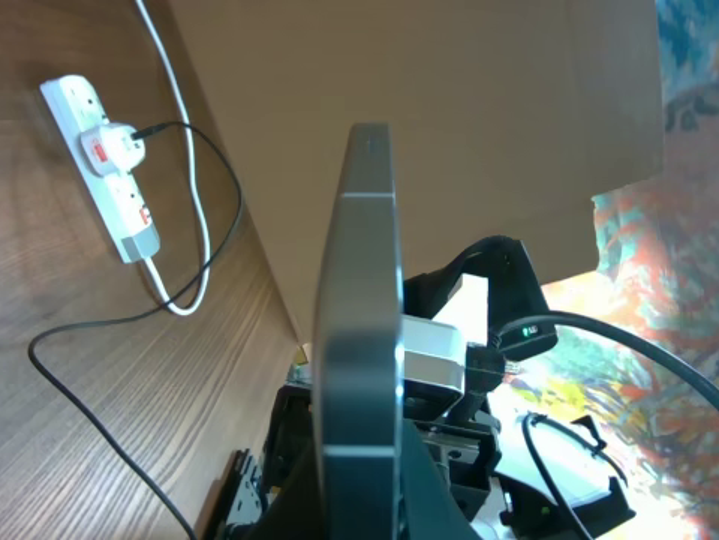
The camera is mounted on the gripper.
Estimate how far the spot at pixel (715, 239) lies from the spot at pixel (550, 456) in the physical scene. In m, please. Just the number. 2.438
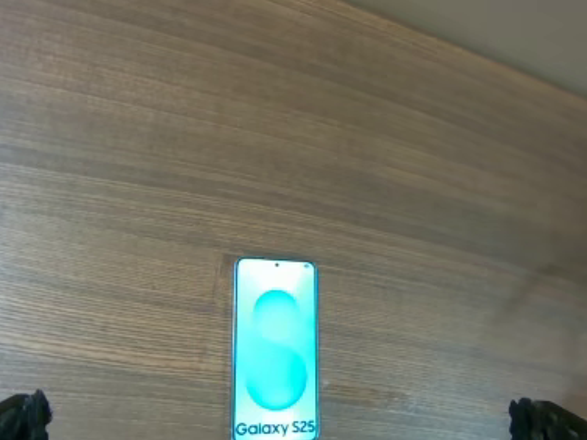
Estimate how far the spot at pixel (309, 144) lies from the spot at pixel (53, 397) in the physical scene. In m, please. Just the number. 0.290
